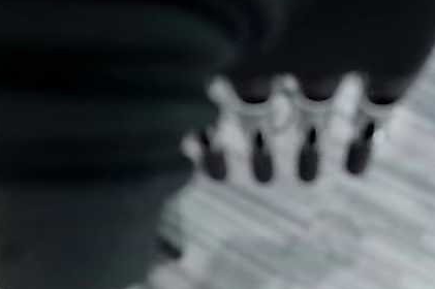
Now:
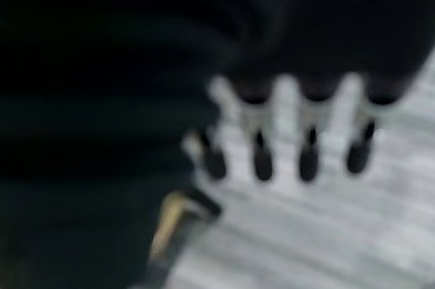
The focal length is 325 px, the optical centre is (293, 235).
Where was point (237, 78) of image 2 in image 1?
on the gripper
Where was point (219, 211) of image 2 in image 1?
[179, 255]
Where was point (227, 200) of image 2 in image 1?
[188, 246]
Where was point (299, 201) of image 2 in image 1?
[257, 260]
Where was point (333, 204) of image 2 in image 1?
[288, 268]
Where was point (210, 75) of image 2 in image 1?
on the gripper
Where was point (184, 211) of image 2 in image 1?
hidden
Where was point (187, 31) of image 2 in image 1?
on the gripper
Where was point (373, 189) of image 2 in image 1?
[326, 261]
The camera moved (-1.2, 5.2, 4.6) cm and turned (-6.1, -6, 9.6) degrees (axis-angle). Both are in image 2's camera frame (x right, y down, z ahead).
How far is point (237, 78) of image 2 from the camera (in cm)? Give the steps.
Same point in image 1: it moves with the camera, so can't triangulate
Depth by eye ≈ 12.5 cm
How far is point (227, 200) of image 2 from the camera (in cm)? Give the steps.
Same point in image 1: (188, 246)
Lens distortion: small
Without the rotation = (188, 246) rotated by (6.1, 6, -9.6) degrees = (225, 226)
Disparity in y = 226 - 200 = 26 px
Pixels from centre = 226 - 235 = -9 px
Depth = (focal length × move down - pixels from centre × move ahead) / disparity = (325 × 5.2 - (-9) × 4.6) / 26 = (1690 - (-41.4)) / 26 = 1731.4 / 26 = 66.6 cm
